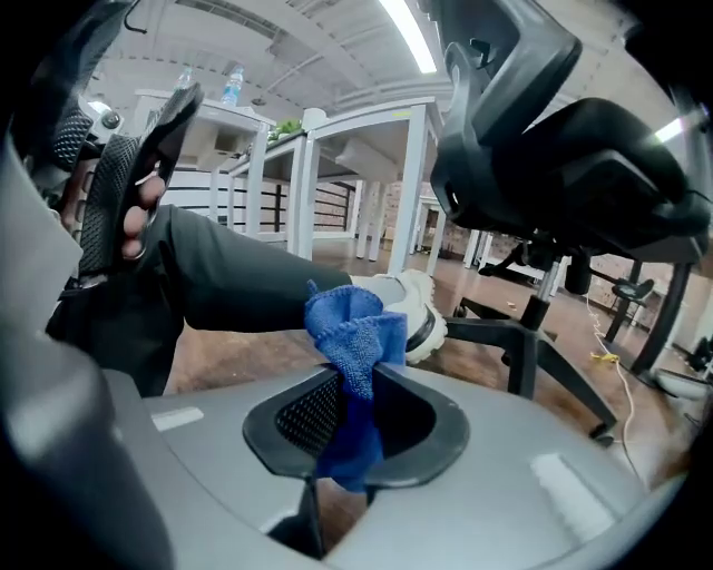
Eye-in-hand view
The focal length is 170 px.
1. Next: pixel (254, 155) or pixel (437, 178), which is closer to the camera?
pixel (437, 178)
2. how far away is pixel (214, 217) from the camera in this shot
roughly 101.5 centimeters
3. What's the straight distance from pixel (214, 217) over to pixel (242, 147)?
roughly 71.2 centimeters
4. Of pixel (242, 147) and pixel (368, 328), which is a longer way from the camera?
pixel (242, 147)
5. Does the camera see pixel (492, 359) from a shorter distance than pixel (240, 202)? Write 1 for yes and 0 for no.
1
